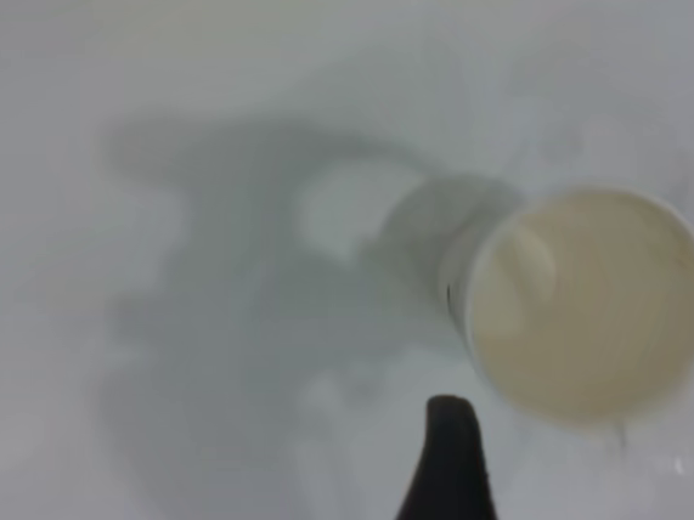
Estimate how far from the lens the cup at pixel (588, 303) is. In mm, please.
I'd say 359 millimetres.
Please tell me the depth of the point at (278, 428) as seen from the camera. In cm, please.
About 38.1 centimetres from the camera.
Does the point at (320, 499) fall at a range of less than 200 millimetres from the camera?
no
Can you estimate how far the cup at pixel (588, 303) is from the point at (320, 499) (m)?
Estimated: 0.170 metres.
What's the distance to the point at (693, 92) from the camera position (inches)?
Approximately 15.0 inches.
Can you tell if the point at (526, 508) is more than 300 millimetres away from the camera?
yes
